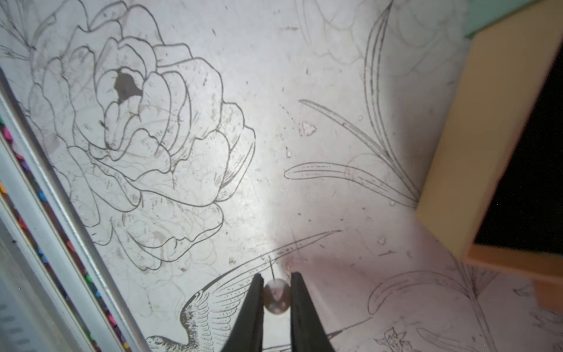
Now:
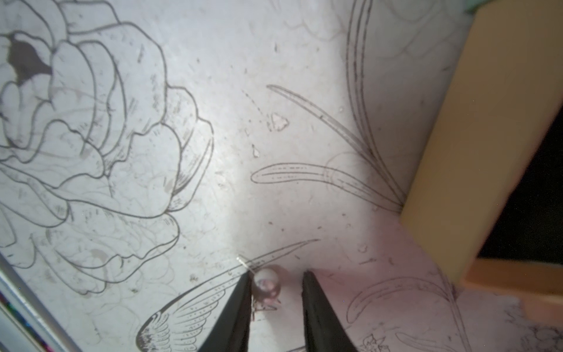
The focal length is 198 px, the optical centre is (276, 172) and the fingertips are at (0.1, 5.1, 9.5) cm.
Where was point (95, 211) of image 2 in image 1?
[160, 200]
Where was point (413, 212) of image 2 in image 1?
[425, 205]
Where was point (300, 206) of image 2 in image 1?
[325, 200]
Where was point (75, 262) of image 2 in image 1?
[140, 242]
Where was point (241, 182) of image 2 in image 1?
[276, 178]
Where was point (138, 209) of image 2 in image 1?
[192, 199]
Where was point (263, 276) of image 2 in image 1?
[291, 263]
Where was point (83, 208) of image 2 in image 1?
[151, 197]
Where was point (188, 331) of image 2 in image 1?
[224, 311]
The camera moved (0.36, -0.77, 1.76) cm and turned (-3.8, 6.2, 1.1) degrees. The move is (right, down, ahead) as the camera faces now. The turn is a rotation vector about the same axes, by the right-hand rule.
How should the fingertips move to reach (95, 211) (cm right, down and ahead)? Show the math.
Same point in image 1: (160, 200)
Lens distortion: small
Without the rotation = (160, 200) rotated by (3.8, -6.2, -1.1) degrees = (131, 191)
Disparity in x = 131 - 95 = 36 px
Pixels from centre = 131 - 276 = -145 px
Depth = (focal length × move right - pixels from centre × move ahead) / disparity = (198 × 0.36 - (-145) × 1.76) / 36 = (71.28 - (-255.2)) / 36 = 326.48 / 36 = 9.1 cm
Right of the camera = (x - centre x) × depth / focal length = (95 - 276) × 9.1 / 198 = -8.3 cm
Down from the camera = (y - centre y) × depth / focal length = (211 - 172) × 9.1 / 198 = 1.8 cm
Offset = (right, down, depth) - fingertips = (-8.3, 1.8, 9.1) - (0.1, 5.1, 9.5) = (-8.4, -3.3, -0.4) cm
Is that point where the fingertips would close? no
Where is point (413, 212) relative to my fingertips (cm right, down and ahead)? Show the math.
Same point in image 1: (425, 205)
Lens distortion: small
Without the rotation = (425, 205) rotated by (3.8, -6.2, -1.1) degrees = (393, 187)
Disparity in y = 187 - 212 = -25 px
Pixels from centre = 187 - 172 = 15 px
Depth = (focal length × move down - pixels from centre × move ahead) / disparity = (198 × (-0.77) - 15 × 1.76) / (-25) = (-152.46 - 26.4) / (-25) = -178.86 / (-25) = 7.2 cm
Right of the camera = (x - centre x) × depth / focal length = (413 - 276) × 7.2 / 198 = 5.0 cm
Down from the camera = (y - centre y) × depth / focal length = (212 - 172) × 7.2 / 198 = 1.5 cm
Offset = (right, down, depth) - fingertips = (5.0, 1.5, 7.2) - (0.1, 5.1, 9.5) = (4.9, -3.6, -2.3) cm
Is that point where the fingertips would close? no
